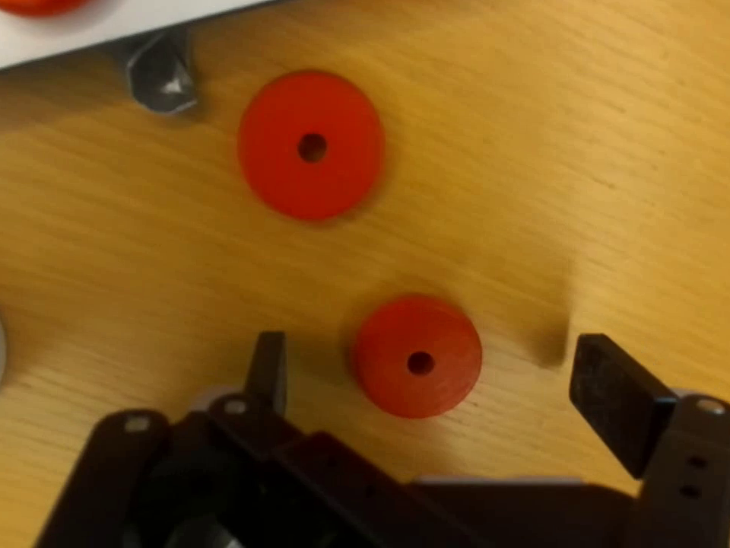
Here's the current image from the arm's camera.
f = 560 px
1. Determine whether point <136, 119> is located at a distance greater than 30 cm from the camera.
no
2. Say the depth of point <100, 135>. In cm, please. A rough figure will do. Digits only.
14
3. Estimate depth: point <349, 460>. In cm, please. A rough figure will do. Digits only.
9
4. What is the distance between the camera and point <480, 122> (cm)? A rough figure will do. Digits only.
15
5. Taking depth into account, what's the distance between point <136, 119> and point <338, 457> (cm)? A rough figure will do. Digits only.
10
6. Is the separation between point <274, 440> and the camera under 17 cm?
yes
